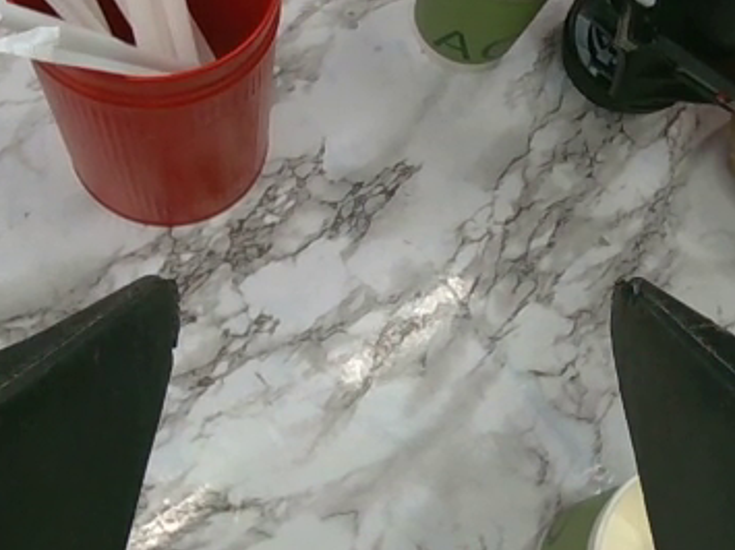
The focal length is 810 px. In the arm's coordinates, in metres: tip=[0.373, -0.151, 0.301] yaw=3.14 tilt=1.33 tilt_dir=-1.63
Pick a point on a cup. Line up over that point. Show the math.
Cup: pixel (168, 149)
Spot straight below the gripper: (298, 481)
Gap right in the picture ≈ -0.070 m
Gap up in the picture ≈ 0.124 m
Picture right, in the arm's axes = (cos(yaw), sin(yaw)) = (cos(3.14), sin(3.14)) = (-1.000, 0.002)
Picture up, in the arm's axes = (-sin(yaw), cos(yaw)) = (-0.002, -1.000)
Move = gap right · picture right + gap up · picture up = -0.070 · (-1.000, 0.002) + 0.124 · (-0.002, -1.000) = (0.070, -0.124) m
New position = tip + move = (0.373, -0.151) + (0.070, -0.124) = (0.443, -0.275) m
Distance to move = √(0.070² + (-0.124)²) = 0.142 m
Already lined up (within 0.02 m)? 0.142 ≥ 0.02, so no
